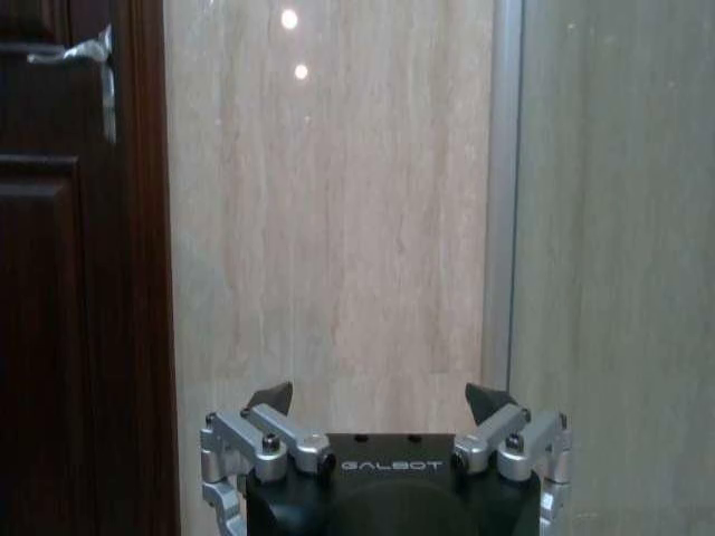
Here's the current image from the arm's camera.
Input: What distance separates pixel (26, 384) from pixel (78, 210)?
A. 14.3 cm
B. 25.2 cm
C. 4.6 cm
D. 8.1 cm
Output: B
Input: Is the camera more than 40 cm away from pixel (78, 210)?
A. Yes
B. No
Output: A
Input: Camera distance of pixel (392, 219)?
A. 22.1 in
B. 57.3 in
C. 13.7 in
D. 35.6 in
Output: A
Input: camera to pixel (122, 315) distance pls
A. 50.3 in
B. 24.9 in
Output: B
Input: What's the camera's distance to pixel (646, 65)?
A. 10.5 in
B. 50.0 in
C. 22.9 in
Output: C
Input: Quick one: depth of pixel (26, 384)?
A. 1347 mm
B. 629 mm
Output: B
